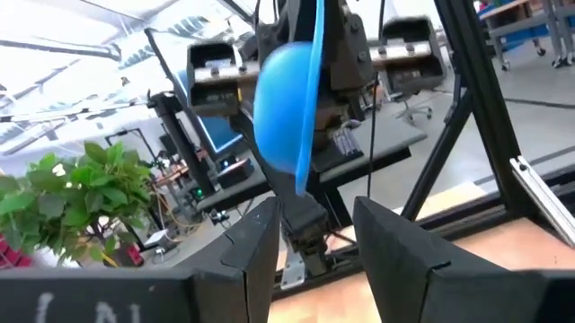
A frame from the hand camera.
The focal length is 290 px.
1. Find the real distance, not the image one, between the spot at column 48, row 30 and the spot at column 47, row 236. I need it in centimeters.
528.1
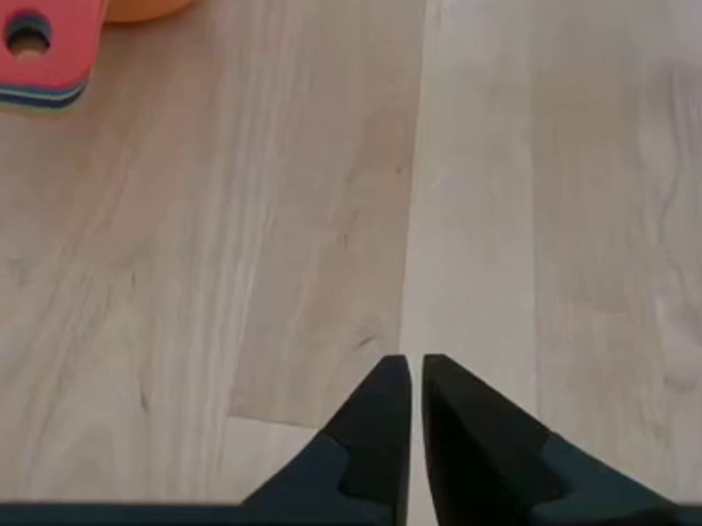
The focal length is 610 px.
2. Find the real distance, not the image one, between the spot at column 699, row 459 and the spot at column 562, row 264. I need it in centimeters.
7.5
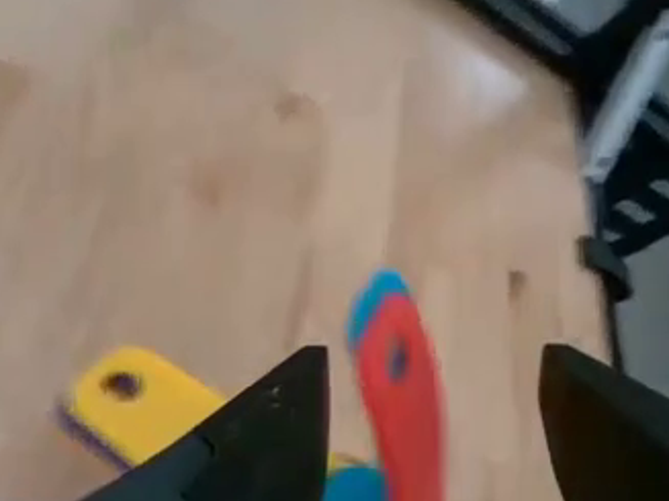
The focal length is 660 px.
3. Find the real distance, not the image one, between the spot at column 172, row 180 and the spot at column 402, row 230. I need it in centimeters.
13.5
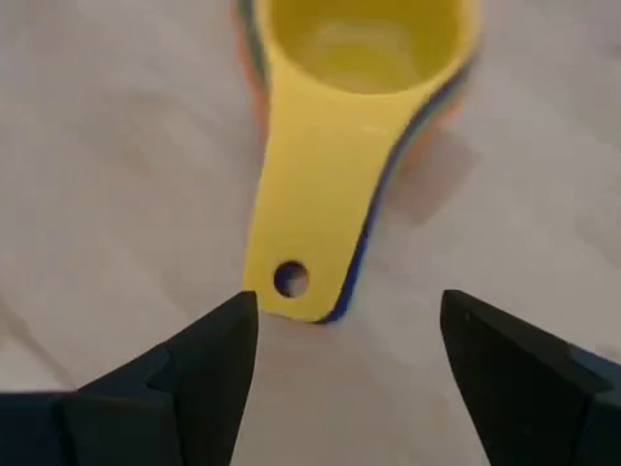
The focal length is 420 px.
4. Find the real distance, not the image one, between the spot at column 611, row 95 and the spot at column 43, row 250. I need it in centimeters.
27.3
